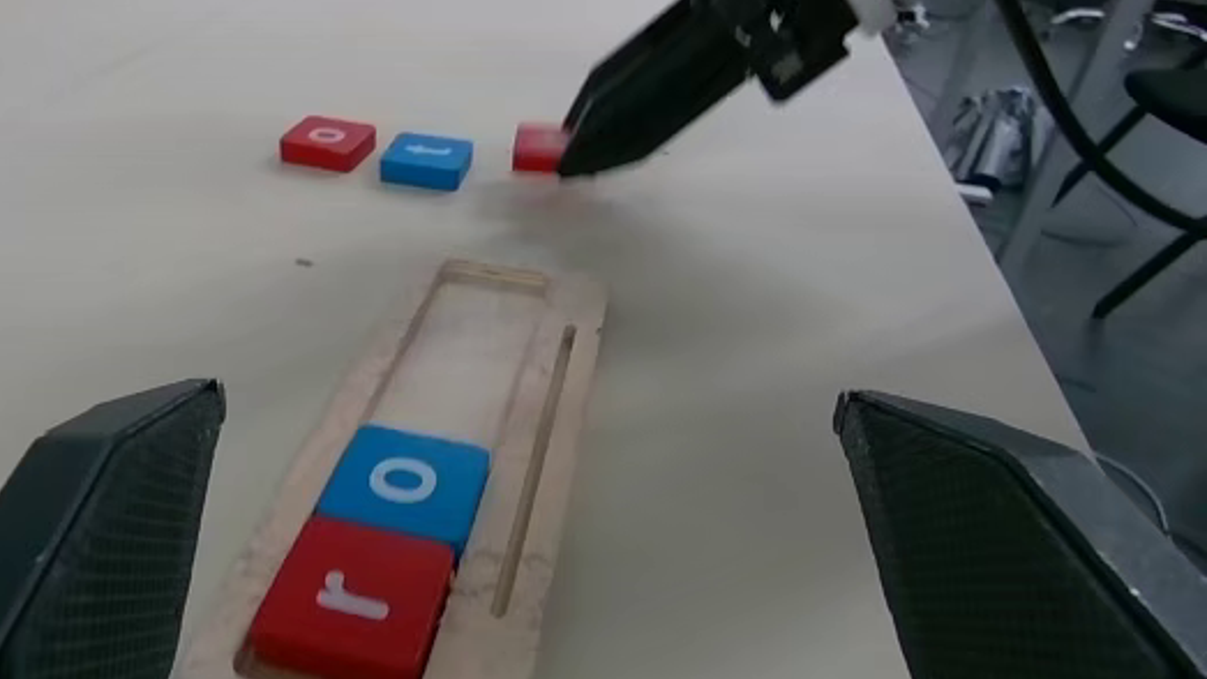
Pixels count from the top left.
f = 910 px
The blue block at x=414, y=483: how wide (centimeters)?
About 3.3 centimeters

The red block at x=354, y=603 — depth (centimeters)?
About 17.3 centimeters

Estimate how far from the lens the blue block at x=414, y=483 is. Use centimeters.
About 20.2 centimeters

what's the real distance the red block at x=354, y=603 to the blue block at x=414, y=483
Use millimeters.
About 36 millimeters

